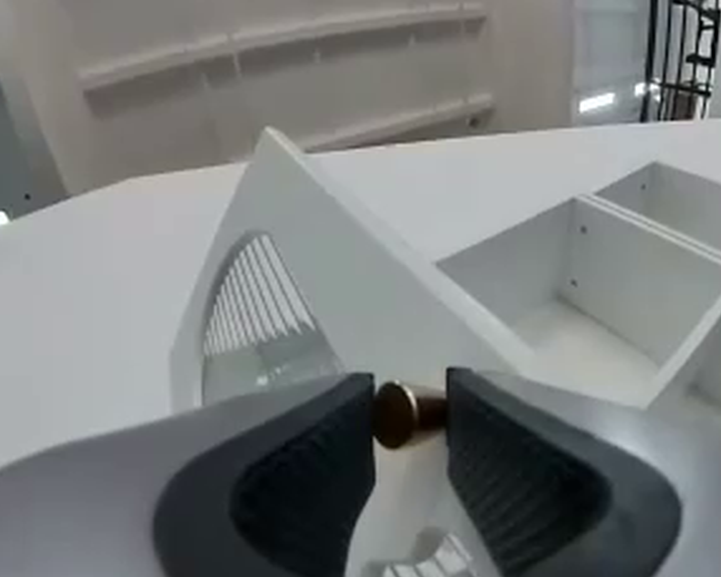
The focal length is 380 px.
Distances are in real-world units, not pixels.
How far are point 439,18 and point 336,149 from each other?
7.652 feet

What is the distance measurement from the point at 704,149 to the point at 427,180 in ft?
4.191

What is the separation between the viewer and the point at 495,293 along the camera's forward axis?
64.3cm

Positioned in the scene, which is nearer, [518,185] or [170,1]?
[518,185]

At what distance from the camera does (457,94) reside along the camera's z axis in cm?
496.3

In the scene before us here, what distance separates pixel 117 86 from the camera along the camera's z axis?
3342 mm

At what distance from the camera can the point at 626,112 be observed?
16.749ft

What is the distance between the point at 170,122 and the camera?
149.45 inches

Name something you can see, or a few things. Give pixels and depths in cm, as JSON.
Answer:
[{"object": "knob", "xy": [402, 417], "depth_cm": 11.9}]

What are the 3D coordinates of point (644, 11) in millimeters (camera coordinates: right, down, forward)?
(4706, -4342, 4104)

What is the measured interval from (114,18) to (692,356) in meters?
4.719

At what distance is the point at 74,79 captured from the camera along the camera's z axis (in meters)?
3.018

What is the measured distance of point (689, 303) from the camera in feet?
1.593

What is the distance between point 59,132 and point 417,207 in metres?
3.365

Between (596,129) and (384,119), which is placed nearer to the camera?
(596,129)

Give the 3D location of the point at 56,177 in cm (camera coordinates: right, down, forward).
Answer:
(-249.4, -75.2, 260.3)

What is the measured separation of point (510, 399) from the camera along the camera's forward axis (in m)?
0.094
